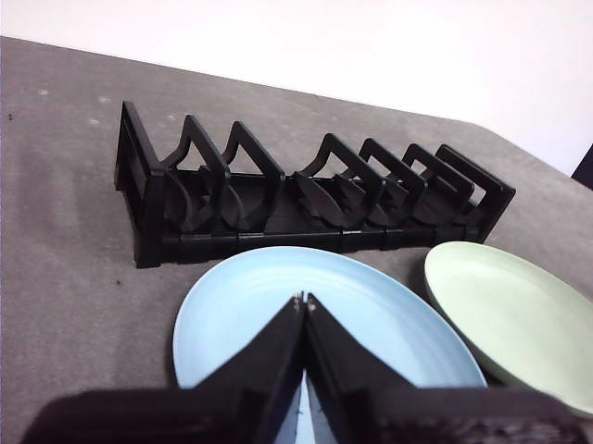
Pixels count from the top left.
**How do point <86, 355> and the blue plate at <371, 319> compare, which is closer to the camera?**
Point <86, 355>

**distance from camera to the rack at <306, 199>? A rough figure will do.**
About 44 centimetres

**Camera distance of point <493, 273>? A rough figure will do.**
About 44 centimetres

**Does the camera see point <550, 91> at a greater distance than point <36, 104>? Answer yes or no.**
Yes

**Where along the depth axis is point <485, 87>, counting from the camera? A rough figure will do.**
About 110 centimetres

